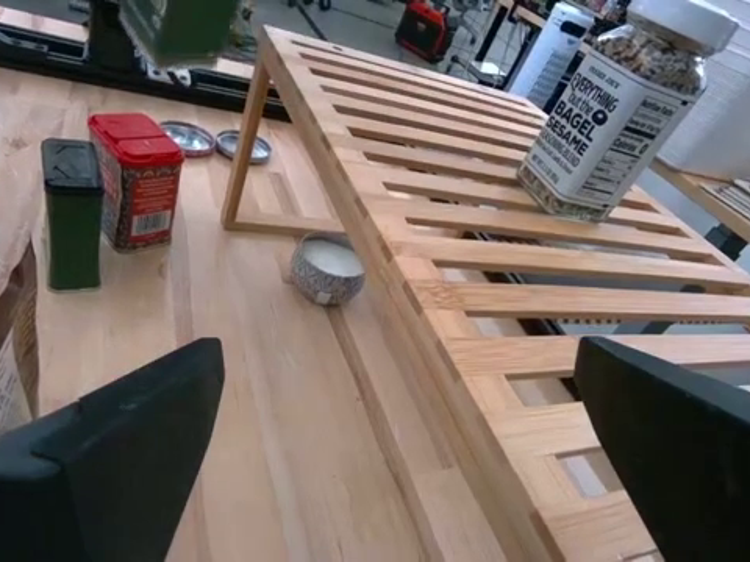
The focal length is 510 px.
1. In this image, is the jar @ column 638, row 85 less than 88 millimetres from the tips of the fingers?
No
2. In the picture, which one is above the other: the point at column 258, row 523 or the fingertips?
The fingertips
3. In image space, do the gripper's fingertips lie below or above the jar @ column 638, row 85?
Below
